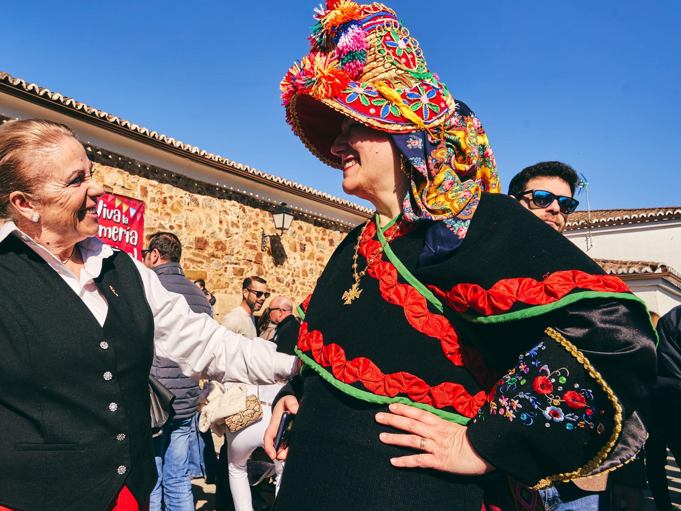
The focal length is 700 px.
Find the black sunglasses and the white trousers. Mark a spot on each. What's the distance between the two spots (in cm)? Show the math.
Black sunglasses: at (548, 198), depth ≈ 191.2 cm
White trousers: at (243, 453), depth ≈ 275.2 cm
Offset across the image ≈ 126.1 cm
Depth offset = 275.2 - 191.2 = 84.0 cm
Distance = sqrt(offset across the image^2 + depth offset^2) = sqrt(126.1^2 + 84.0^2) = 151.5 cm
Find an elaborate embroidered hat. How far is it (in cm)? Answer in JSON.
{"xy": [390, 104], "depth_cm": 121.5}
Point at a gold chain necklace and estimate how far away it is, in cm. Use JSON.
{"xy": [370, 260], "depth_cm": 128.0}
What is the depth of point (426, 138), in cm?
119.1
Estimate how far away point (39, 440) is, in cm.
128.0
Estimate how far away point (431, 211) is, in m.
1.161
